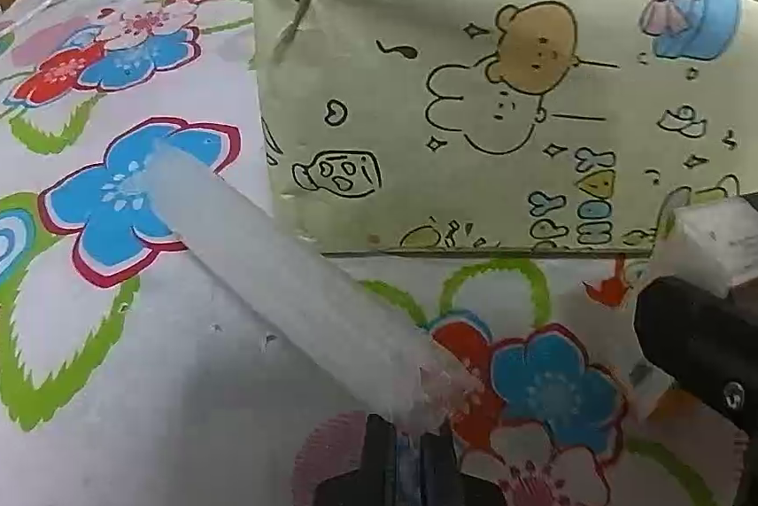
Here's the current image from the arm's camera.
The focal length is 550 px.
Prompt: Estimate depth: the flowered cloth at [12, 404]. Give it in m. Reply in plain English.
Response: The z-distance from the camera to the flowered cloth at [12, 404] is 0.136 m.

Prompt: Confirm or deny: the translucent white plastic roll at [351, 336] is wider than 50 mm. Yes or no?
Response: No.

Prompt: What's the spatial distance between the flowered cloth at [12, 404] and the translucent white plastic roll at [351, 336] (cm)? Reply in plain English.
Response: The distance separating the flowered cloth at [12, 404] and the translucent white plastic roll at [351, 336] is roughly 11.0 cm.

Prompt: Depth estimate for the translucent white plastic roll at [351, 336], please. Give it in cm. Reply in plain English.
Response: Seen from the camera, the translucent white plastic roll at [351, 336] lies at a depth of 14.3 cm.

